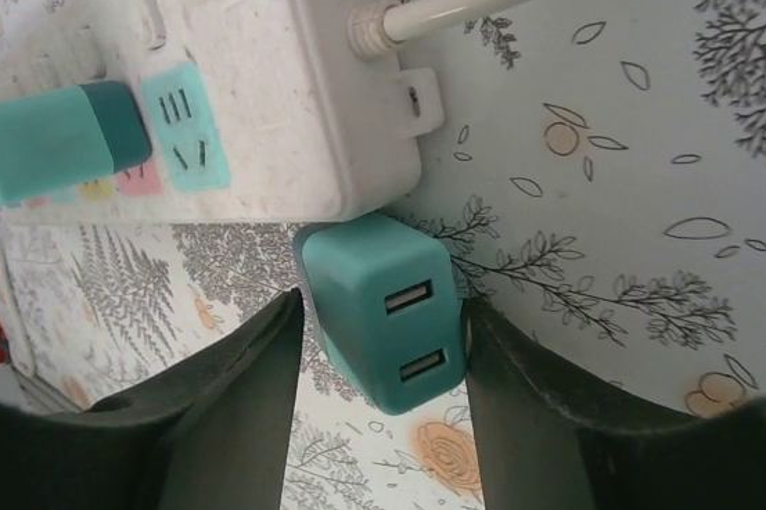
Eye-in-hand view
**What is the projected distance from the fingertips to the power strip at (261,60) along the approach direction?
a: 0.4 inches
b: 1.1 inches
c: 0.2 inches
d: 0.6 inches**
b

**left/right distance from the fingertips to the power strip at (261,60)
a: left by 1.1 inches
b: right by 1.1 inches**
a

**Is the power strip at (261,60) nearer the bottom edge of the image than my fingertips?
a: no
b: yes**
a

